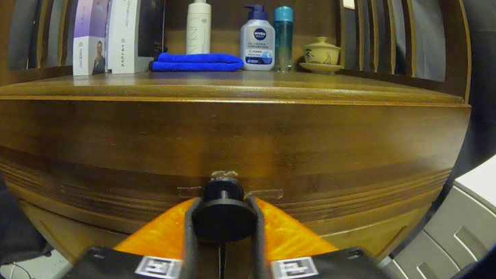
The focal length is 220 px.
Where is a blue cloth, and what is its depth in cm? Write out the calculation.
Location: (211, 62)
Edges: (153, 62), (242, 62)
Size in pixels = 242 - 153 = 89 px
Physical size ~ 12.8 cm
Distance = focal length * physical size / size in pixels = 220 * 12.8 / 89 = 31.6 cm
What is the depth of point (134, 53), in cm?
26.3
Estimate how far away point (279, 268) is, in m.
0.061
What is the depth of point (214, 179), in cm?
13.8
